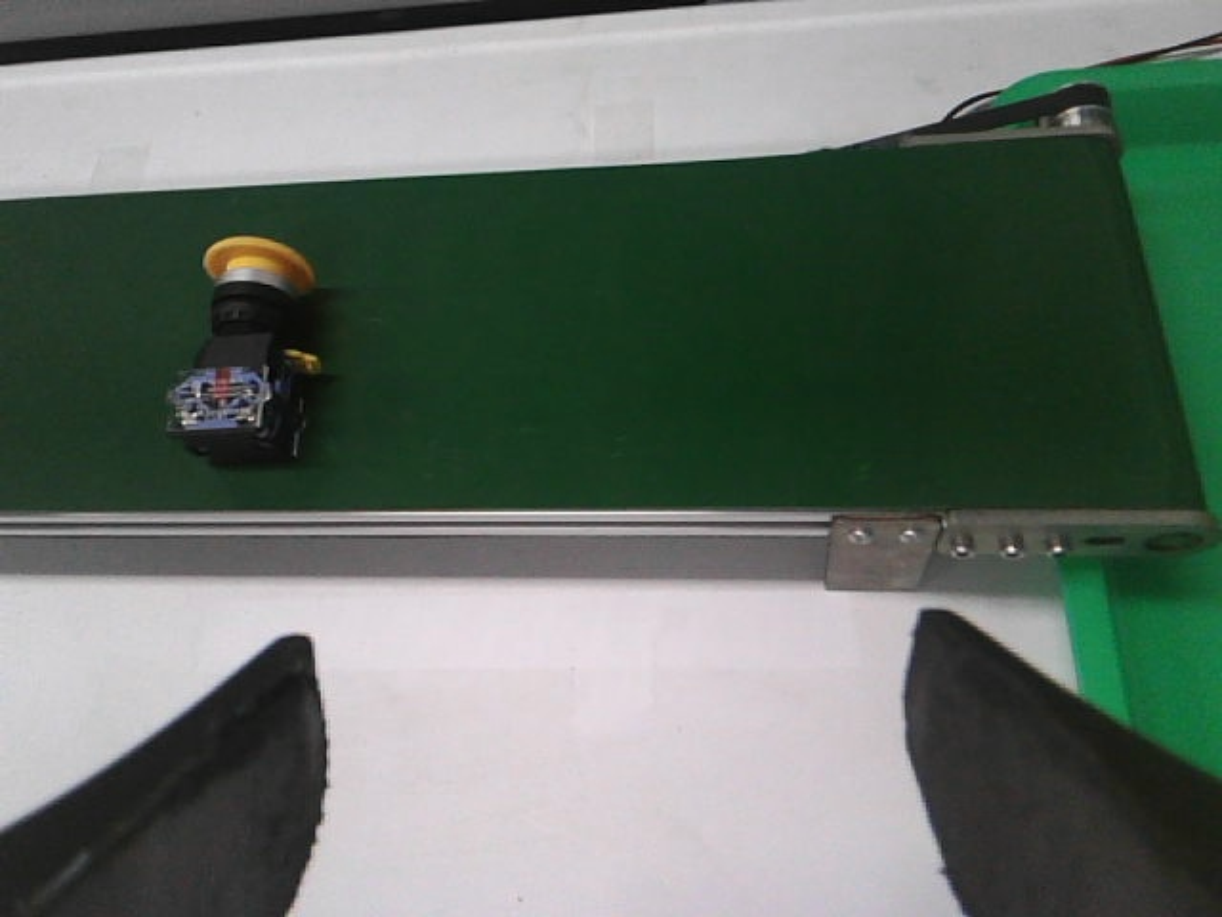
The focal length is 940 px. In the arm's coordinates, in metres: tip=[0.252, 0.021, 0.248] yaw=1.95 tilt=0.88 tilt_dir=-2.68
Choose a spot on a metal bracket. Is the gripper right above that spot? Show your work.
Metal bracket: at (875, 553)
Where the gripper would land: (703, 872)
Gap right in the picture ≈ 0.065 m
Gap up in the picture ≈ 0.091 m
Picture right, in the arm's axes = (cos(yaw), sin(yaw)) = (cos(1.95), sin(1.95)) = (-0.370, 0.929)
Picture up, in the arm's axes = (-sin(yaw), cos(yaw)) = (-0.929, -0.370)
Move = gap right × picture right + gap up × picture up = 0.065 × (-0.370, 0.929) + 0.091 × (-0.929, -0.370) = (-0.109, 0.027) m
New position = tip + move = (0.252, 0.021) + (-0.109, 0.027) = (0.143, 0.048) m
Length of the move = √((-0.109)² + 0.027²) = 0.112 m
Lined up (within 0.02 m)? 0.112 ≥ 0.02, so no
